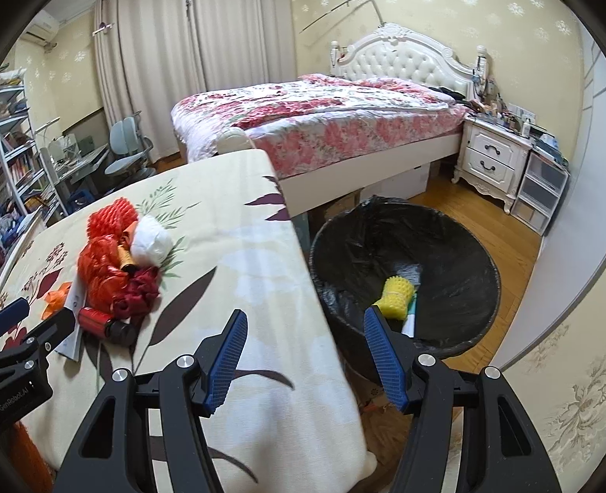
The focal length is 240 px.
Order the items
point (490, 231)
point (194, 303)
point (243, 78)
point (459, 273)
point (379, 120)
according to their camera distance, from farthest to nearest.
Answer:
point (243, 78)
point (490, 231)
point (379, 120)
point (459, 273)
point (194, 303)

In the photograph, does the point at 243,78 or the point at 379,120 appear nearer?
the point at 379,120

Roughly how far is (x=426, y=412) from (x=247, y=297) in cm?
15.6

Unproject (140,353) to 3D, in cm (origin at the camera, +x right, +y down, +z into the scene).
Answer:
(-12.6, 8.2, 14.2)

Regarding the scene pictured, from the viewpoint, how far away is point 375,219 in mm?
386

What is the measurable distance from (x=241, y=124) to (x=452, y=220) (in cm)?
63.0

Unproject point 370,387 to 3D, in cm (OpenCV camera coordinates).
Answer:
(12.8, 26.8, 38.9)

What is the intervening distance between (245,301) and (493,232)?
1.529m

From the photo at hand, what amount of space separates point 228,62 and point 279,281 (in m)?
3.088

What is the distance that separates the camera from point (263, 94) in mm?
1328

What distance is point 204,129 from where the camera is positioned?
0.678 m

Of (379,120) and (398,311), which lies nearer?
(398,311)

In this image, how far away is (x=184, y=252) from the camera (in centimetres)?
22.5

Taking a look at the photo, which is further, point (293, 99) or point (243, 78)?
point (243, 78)

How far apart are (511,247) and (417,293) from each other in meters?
1.236

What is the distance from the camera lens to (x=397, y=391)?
2.62 inches

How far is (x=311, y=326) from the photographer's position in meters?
0.166

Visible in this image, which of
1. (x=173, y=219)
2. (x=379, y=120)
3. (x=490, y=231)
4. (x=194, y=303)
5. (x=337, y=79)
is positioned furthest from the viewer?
(x=337, y=79)

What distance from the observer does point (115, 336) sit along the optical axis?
134 millimetres

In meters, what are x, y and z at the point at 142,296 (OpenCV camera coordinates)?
(-0.134, 0.041, 0.166)

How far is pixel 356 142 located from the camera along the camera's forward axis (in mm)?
877

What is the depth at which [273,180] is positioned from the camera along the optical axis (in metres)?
0.335

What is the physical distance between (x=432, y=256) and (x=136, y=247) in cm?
42.0
